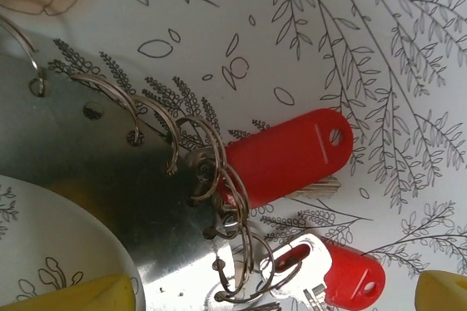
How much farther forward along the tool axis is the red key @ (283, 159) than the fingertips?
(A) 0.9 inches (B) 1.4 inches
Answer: A
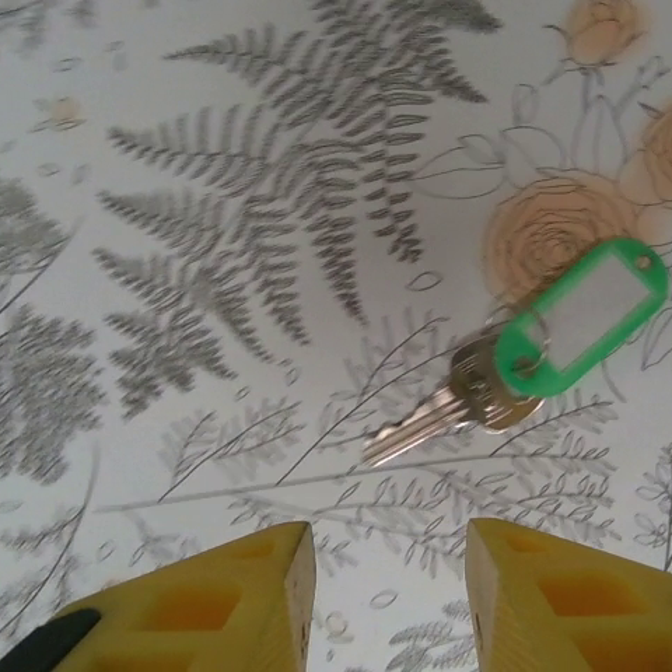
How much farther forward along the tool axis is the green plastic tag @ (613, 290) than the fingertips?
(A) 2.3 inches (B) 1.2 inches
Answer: A
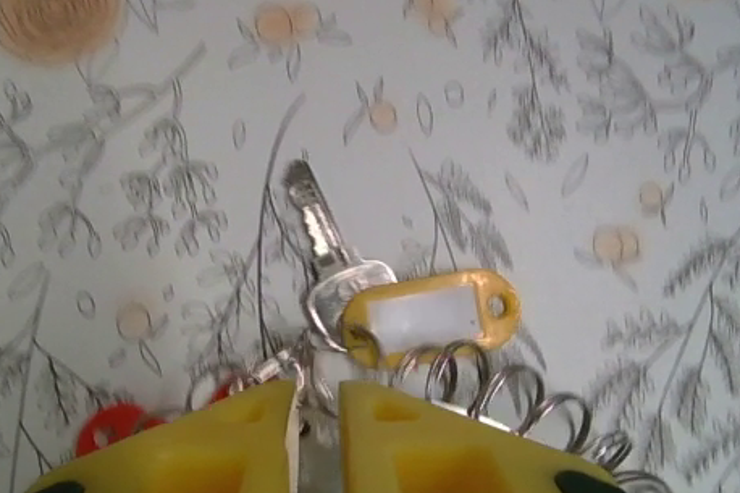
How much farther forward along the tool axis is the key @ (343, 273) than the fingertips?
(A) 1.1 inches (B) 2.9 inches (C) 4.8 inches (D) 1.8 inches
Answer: B
